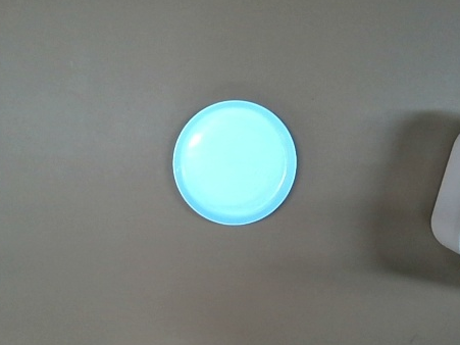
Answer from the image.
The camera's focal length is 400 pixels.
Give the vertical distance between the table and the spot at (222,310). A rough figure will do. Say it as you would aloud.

zero centimetres

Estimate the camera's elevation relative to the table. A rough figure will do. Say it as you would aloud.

sixty-two centimetres

